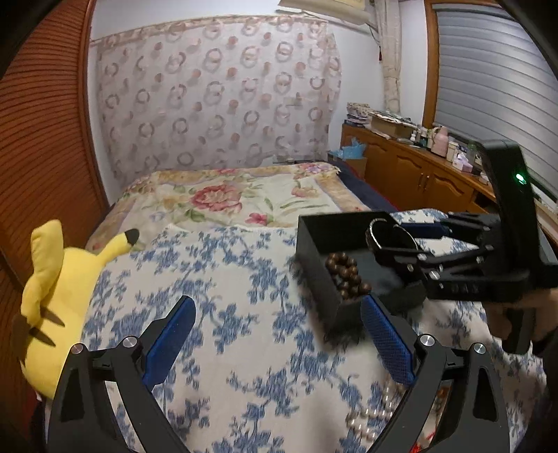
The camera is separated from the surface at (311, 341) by 0.6 feet.
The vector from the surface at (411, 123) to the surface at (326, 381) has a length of 6.5 feet.
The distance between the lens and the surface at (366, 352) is 0.6 feet.
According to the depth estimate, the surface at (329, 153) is 6.4 feet from the camera.
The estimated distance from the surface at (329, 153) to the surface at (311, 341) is 6.7 feet.
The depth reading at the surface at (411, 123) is 4.6 feet.
